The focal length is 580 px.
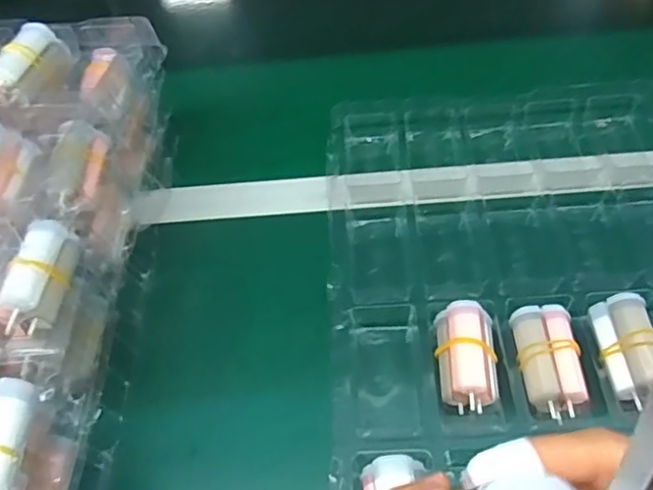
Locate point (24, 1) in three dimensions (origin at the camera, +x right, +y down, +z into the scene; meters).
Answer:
(-0.572, -0.462, 1.116)

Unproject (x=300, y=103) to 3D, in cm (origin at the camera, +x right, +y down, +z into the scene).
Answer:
(-5.6, -30.4, 124.5)

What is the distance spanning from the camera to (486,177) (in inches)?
18.06

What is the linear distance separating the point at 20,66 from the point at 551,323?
1.313 ft

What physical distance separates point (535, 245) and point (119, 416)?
0.318m

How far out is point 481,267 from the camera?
0.430 meters

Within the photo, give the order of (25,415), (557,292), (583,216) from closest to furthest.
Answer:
(25,415), (557,292), (583,216)

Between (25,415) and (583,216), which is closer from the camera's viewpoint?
(25,415)

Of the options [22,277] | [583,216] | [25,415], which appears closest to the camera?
[25,415]

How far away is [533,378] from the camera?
34.5cm

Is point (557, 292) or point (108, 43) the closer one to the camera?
point (557, 292)

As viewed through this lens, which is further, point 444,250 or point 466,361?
point 444,250

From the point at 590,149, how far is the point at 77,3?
109.6cm

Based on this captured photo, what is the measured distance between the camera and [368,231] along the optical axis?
458 millimetres

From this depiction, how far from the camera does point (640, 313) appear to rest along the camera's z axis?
0.355m

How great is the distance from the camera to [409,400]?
37.5cm

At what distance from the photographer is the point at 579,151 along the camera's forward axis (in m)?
0.486

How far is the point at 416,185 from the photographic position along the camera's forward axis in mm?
462

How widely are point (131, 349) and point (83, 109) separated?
0.613ft

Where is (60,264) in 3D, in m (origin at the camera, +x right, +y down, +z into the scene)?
(-0.159, 0.011, 0.351)

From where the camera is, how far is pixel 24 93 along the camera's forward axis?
41.6 cm

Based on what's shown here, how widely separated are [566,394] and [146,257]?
318mm

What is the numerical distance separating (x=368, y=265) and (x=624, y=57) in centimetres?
70.7
